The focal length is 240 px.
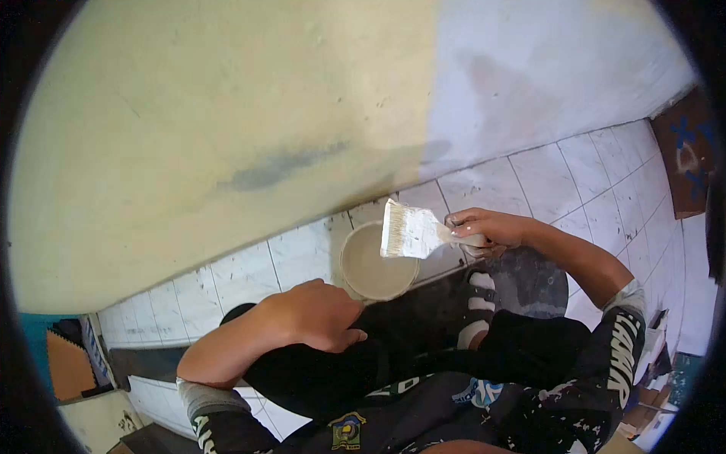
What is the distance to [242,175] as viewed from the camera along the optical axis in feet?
1.091

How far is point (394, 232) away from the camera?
1.143ft

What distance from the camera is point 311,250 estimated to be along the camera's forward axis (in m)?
0.743

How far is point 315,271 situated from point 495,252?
0.571 m

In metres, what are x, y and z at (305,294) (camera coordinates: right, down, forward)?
(-0.063, 0.074, 0.244)

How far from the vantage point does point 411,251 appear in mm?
338

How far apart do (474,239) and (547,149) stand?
76.8cm

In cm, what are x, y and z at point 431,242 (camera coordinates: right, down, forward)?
(10.1, 2.3, 33.6)

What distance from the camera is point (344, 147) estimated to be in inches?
14.55

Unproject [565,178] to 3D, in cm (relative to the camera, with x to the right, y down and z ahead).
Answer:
(82.3, -19.8, 67.1)

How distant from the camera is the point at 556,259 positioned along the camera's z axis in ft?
0.847

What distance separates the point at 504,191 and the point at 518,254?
8.94 inches

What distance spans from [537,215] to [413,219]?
631mm

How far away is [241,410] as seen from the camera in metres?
0.203

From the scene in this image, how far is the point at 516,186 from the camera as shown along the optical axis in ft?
2.264

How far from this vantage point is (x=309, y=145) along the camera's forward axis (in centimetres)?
32.9
